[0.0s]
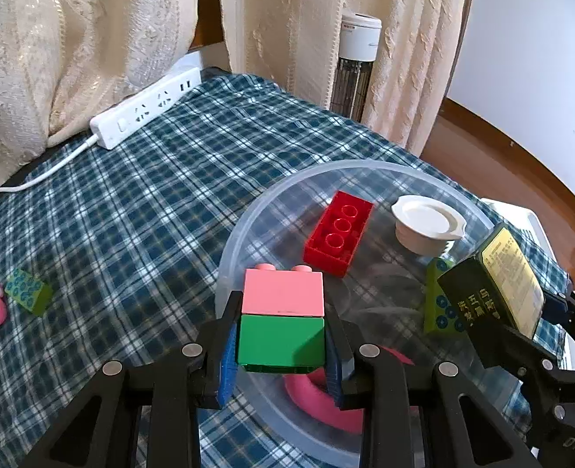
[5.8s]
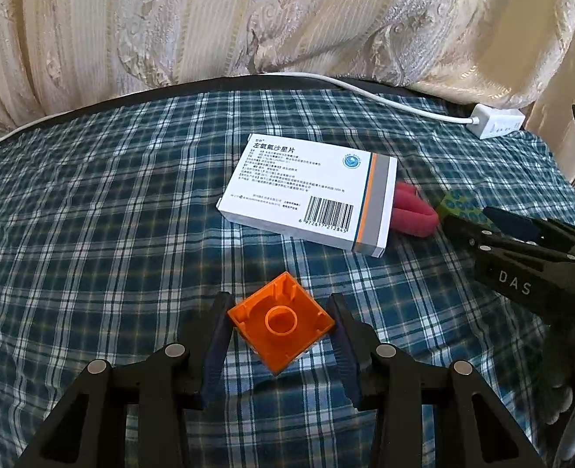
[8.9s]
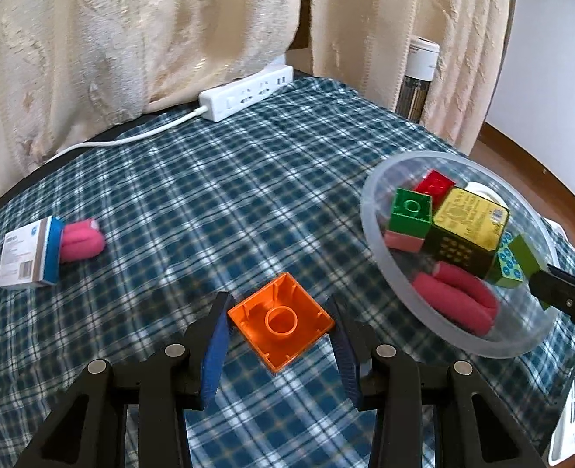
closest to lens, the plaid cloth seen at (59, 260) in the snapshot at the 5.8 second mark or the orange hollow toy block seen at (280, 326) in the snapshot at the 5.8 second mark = orange hollow toy block
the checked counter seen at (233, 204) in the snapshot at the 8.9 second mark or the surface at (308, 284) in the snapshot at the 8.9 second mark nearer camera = surface at (308, 284) in the snapshot at the 8.9 second mark
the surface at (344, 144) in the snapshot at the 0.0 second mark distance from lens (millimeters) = 284
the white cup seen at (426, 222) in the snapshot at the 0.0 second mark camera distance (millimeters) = 197
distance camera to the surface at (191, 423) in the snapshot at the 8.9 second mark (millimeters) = 130
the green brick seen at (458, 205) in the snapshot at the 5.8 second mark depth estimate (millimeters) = 184
